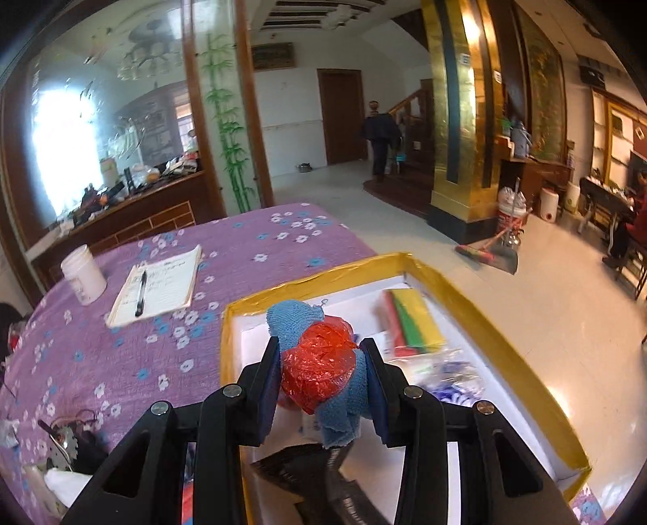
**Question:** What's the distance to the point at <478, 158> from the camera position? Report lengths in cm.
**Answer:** 141 centimetres.

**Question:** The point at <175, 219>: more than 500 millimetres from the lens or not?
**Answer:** Yes.

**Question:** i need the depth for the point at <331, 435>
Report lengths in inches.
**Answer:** 4 inches.

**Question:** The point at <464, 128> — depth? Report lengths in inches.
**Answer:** 53 inches.

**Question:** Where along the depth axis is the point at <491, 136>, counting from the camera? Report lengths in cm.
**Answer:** 133 centimetres.

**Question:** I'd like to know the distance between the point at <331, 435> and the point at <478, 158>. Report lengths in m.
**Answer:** 2.02 metres.

